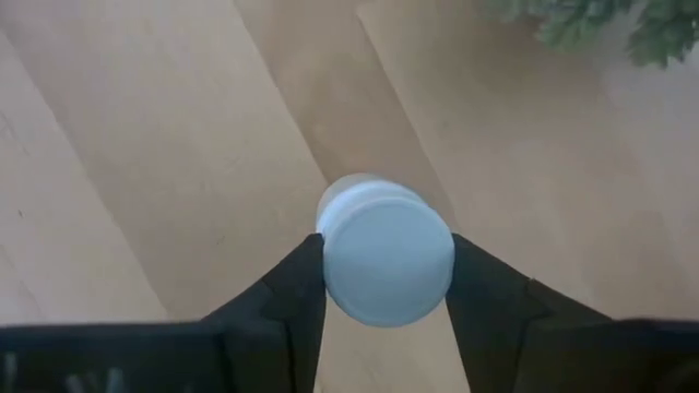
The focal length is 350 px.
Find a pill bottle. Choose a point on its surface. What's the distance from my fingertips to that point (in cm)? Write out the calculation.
Where the fingertips would meet: at (383, 256), depth ≈ 10.9 cm
Pill bottle: at (384, 260), depth ≈ 8.7 cm
Forward = object depth - fingertip depth = 8.7 - 10.9 = -2.2 cm
Right of the fingertips ≈ -0.2 cm
Down from the fingertips ≈ -0.3 cm
Total distance = √(forward² + right² + down²) = √((-2.2)² + (-0.2)² + (-0.3)²) = 2.2 cm
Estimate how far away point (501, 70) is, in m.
0.162
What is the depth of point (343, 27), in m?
0.156
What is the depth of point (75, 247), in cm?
15.1
